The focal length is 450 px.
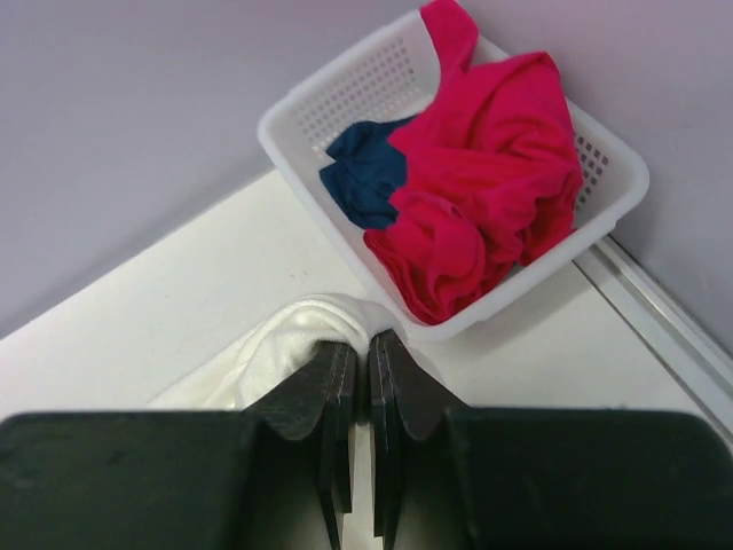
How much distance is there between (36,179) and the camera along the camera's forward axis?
506 mm

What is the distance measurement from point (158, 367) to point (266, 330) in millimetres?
475

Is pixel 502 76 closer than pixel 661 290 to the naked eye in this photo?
Yes

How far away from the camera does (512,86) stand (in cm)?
40.4

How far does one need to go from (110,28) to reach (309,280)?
32.5 cm

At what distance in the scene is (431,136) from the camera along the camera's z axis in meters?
0.439

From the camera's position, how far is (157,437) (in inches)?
1.21

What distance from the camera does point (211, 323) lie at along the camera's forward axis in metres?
0.562

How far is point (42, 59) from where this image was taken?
0.420m

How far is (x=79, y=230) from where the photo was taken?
588 millimetres

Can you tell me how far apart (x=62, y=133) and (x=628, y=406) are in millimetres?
633

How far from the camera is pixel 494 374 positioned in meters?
0.450

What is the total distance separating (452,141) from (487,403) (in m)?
0.256

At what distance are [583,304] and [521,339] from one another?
7.2 cm

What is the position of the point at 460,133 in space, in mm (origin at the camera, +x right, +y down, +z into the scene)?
(91, -132, 424)

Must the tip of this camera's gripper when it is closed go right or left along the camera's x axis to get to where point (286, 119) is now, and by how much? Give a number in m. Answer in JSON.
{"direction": "left", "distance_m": 0.089}

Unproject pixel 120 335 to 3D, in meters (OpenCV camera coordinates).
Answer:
(-0.322, 0.082, 0.593)

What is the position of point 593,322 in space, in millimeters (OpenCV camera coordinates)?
(227, 49, 443)

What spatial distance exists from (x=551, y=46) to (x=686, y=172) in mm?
166

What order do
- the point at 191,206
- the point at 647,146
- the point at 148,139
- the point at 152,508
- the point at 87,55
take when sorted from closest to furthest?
1. the point at 152,508
2. the point at 647,146
3. the point at 87,55
4. the point at 148,139
5. the point at 191,206

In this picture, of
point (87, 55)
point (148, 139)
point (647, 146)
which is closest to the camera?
point (647, 146)

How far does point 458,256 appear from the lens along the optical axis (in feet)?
1.327

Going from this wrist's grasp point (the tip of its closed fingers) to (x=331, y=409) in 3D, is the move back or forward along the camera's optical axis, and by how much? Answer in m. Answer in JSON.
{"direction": "back", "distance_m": 0.072}

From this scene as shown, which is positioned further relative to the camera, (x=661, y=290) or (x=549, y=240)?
(x=661, y=290)

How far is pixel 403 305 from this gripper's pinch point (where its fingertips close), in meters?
0.274

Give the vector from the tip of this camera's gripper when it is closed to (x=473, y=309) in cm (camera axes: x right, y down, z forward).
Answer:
(9.3, 1.1, 22.4)

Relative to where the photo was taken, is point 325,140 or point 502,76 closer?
point 502,76
